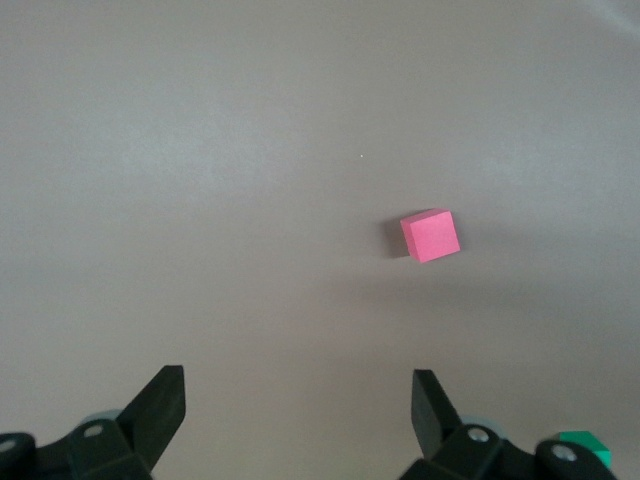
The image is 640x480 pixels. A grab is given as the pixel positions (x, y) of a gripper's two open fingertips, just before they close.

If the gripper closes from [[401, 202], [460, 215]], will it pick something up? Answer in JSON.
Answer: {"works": false, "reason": "slips"}

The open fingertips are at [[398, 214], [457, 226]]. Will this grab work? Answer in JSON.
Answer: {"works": true}

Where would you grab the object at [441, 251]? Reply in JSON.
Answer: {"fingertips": [[414, 261], [444, 207]]}

